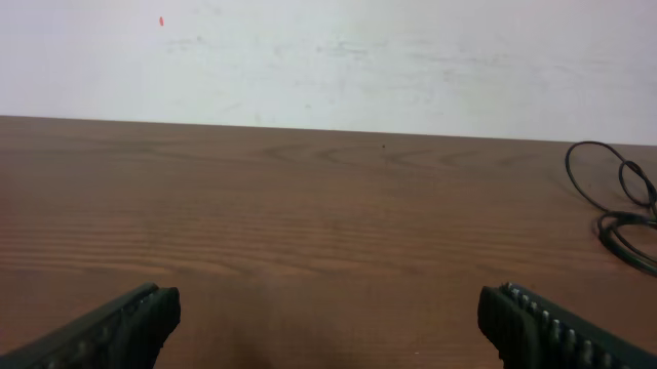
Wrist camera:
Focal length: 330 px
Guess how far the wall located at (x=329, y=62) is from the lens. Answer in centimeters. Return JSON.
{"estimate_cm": 54.6}
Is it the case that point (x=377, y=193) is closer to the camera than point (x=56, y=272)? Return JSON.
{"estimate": false}
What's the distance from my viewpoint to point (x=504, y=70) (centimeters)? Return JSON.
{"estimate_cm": 57.9}
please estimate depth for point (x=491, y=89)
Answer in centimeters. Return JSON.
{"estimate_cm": 59.4}
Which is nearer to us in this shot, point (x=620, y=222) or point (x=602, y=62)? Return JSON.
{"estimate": "point (x=620, y=222)"}
